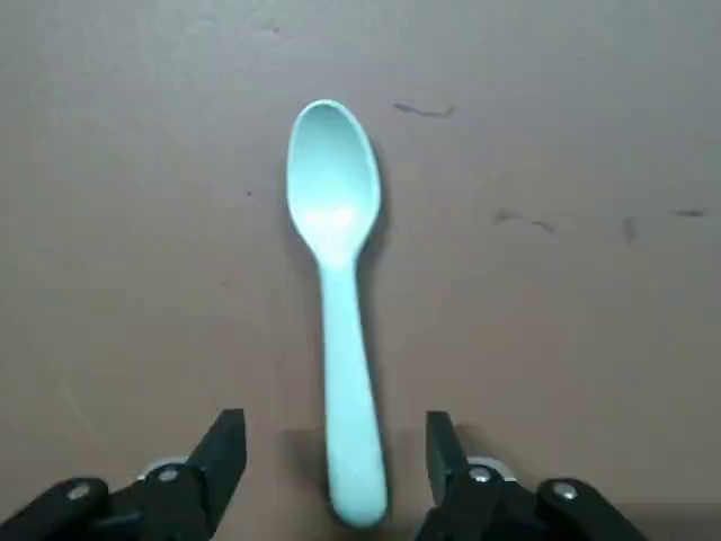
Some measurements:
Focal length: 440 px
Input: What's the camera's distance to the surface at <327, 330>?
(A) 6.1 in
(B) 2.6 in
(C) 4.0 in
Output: (A) 6.1 in
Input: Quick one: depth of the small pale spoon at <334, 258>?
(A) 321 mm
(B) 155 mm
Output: (B) 155 mm
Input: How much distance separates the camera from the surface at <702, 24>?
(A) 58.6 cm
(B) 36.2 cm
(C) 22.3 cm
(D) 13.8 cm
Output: (D) 13.8 cm
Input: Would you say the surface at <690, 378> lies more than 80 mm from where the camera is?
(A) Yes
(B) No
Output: (A) Yes
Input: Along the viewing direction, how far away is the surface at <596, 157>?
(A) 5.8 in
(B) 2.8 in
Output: (A) 5.8 in
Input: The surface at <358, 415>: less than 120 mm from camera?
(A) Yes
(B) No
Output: (B) No
